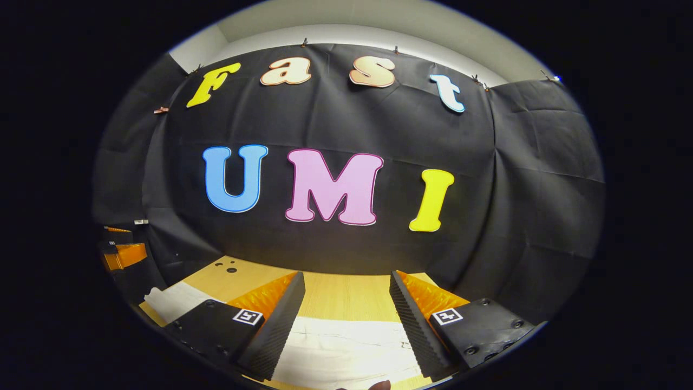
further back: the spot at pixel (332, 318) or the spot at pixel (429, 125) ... the spot at pixel (429, 125)
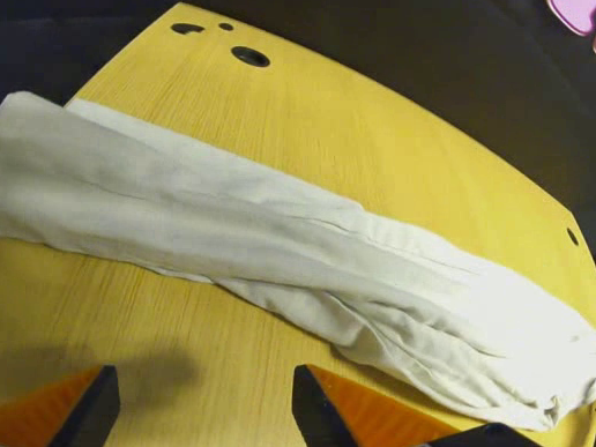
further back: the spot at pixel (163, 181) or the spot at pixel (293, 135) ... the spot at pixel (293, 135)
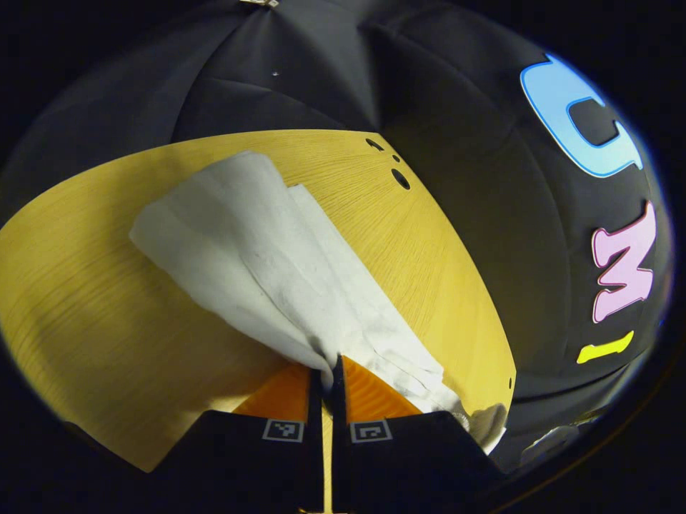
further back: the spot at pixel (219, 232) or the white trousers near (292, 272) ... the white trousers near (292, 272)
